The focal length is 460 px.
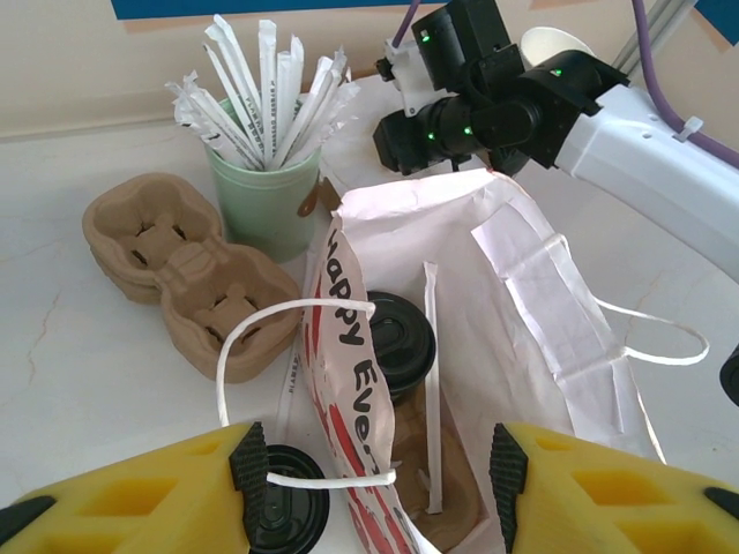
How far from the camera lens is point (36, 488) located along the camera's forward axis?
38.4 cm

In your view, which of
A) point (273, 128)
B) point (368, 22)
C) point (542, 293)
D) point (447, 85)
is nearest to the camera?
point (542, 293)

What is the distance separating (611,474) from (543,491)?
0.48 inches

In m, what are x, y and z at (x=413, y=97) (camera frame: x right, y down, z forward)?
(0.044, -0.180, 0.456)

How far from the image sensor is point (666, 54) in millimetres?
764

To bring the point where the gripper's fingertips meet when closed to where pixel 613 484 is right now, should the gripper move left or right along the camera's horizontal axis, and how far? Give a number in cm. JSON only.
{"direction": "right", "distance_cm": 3.6}

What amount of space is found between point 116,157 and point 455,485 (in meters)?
0.536

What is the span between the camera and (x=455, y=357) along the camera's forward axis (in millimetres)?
394

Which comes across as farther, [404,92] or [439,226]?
[404,92]

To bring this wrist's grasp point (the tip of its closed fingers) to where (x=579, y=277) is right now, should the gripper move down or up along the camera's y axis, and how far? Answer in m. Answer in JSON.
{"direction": "up", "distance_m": 0.034}

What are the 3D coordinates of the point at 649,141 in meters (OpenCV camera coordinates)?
(0.177, -0.086, 0.285)

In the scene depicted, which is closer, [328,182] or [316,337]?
[316,337]

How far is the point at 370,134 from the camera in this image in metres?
0.580

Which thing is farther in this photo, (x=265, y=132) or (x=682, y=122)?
(x=265, y=132)

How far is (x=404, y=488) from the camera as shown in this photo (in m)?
0.423

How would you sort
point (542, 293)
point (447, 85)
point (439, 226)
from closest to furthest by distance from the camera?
point (542, 293)
point (439, 226)
point (447, 85)

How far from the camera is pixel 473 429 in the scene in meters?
0.394

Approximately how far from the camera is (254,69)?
599 mm

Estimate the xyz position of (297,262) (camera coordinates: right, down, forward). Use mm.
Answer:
(-84, -16, 528)

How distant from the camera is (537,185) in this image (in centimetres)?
64.7

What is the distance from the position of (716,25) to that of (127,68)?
844 mm

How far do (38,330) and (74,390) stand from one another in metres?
0.076

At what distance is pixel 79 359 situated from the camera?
0.438 metres

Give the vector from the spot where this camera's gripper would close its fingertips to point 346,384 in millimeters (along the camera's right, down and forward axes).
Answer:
(-14, 22, 146)

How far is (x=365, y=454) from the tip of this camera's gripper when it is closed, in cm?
13.3

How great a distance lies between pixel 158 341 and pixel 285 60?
0.300 meters

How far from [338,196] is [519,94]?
23.7 cm
